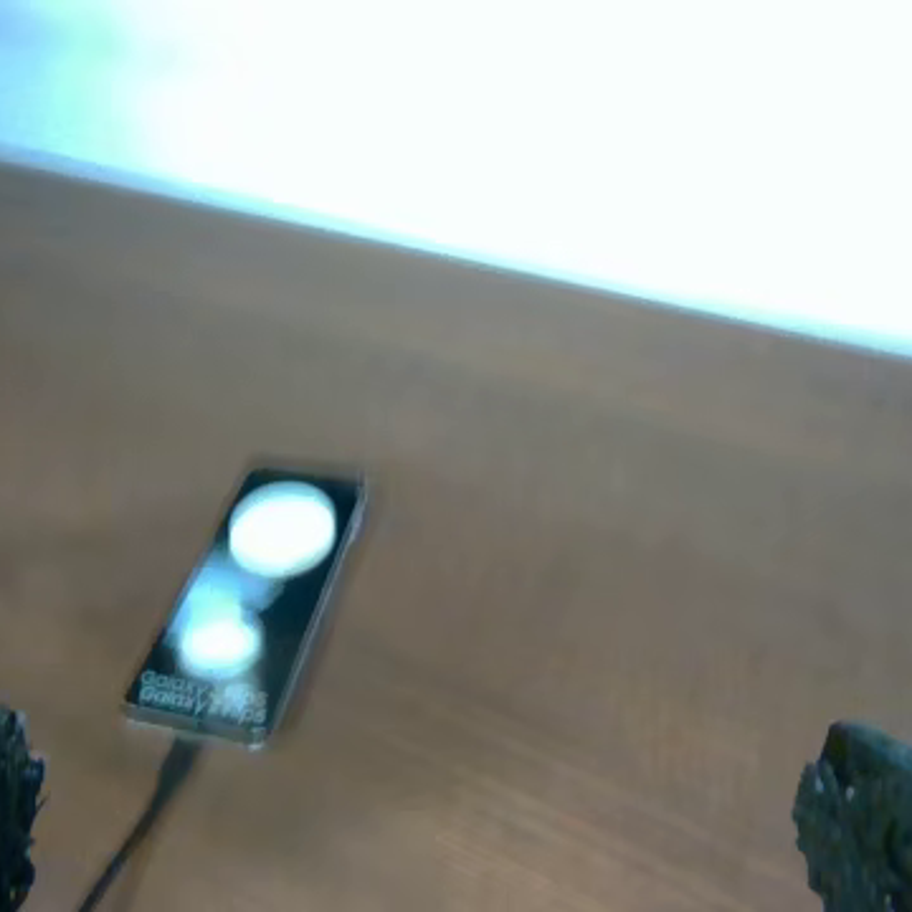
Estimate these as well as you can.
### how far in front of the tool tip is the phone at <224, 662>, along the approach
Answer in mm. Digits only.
231

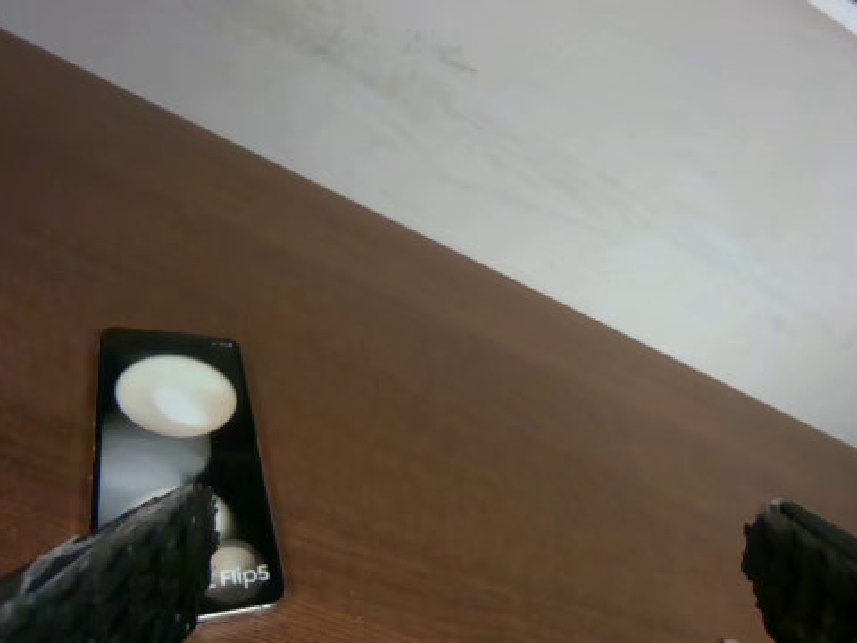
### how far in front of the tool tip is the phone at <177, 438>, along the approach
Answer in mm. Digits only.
154

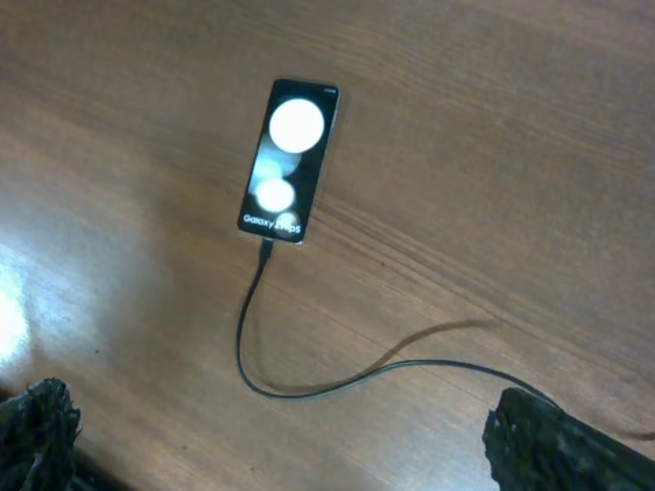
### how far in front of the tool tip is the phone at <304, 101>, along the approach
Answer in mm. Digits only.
406

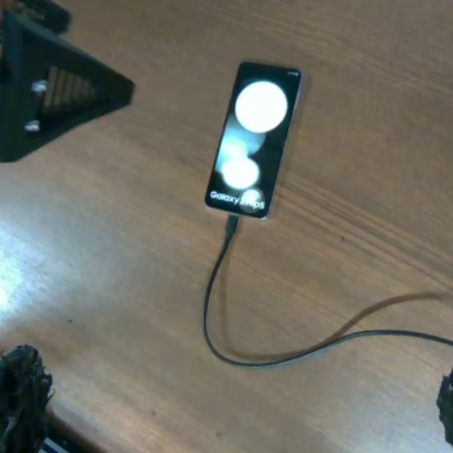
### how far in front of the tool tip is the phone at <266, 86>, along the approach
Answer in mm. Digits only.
406

